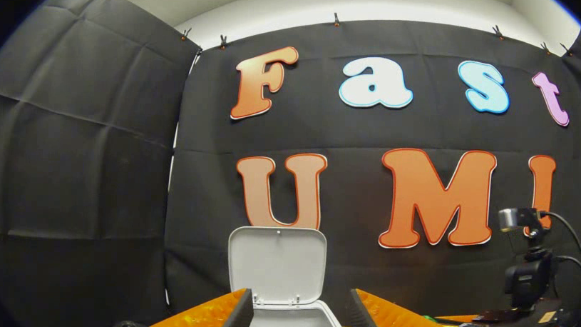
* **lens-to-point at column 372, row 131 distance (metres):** 0.69
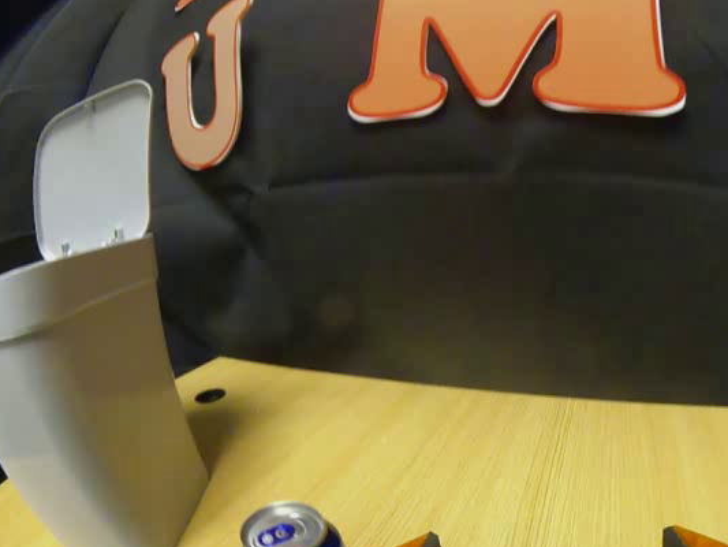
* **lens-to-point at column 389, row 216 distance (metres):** 0.52
